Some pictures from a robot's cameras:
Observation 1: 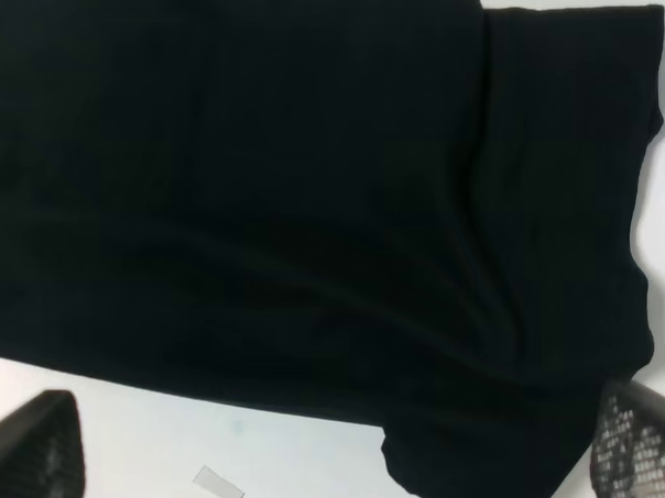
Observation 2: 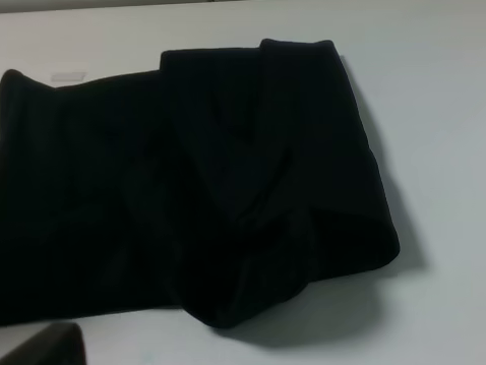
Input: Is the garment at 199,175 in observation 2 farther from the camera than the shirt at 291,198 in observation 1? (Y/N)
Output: Y
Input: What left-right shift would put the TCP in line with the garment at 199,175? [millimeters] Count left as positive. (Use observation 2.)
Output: 69
